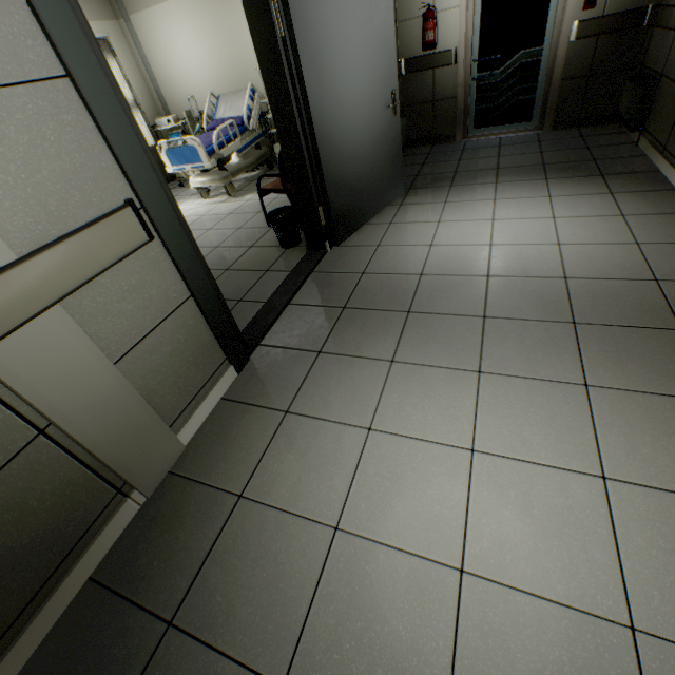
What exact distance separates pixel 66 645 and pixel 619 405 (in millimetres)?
2546

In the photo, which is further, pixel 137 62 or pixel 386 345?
pixel 137 62

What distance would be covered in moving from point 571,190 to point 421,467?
340cm

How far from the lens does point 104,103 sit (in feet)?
4.40

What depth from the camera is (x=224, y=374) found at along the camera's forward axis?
214 centimetres

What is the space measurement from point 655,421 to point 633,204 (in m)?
2.42

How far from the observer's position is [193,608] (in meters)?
1.31

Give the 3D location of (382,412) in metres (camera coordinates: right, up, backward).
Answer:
(0.24, -0.41, -1.82)

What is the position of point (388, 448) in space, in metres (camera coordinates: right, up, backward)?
(0.25, -0.55, -1.66)

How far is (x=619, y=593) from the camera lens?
111cm

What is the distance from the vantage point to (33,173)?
3.85 ft

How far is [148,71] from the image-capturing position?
6.40 meters

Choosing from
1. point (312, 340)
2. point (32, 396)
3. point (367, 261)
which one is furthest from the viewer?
point (367, 261)

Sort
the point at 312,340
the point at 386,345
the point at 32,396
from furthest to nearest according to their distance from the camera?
the point at 312,340 → the point at 386,345 → the point at 32,396

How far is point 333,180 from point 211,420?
230 cm

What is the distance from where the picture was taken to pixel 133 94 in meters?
6.31

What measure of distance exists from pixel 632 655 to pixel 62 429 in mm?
2060

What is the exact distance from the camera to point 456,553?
128cm

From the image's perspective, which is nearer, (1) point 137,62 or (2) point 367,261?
(2) point 367,261

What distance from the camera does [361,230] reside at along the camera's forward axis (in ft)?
11.9

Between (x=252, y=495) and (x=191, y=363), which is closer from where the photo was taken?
(x=252, y=495)

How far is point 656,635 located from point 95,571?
2.09m

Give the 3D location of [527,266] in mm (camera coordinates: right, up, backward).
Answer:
(1450, 542, -2570)
